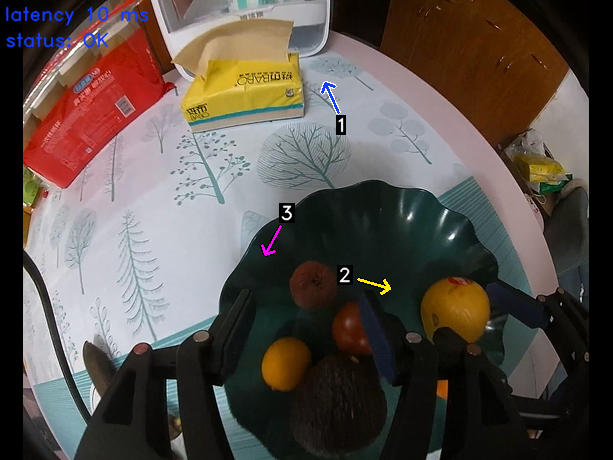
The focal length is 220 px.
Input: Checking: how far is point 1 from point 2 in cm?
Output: about 27.4 cm
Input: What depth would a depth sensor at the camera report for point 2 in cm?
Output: about 15.6 cm
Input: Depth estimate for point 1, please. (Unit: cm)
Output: about 24.7 cm
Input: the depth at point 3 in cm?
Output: about 14.8 cm
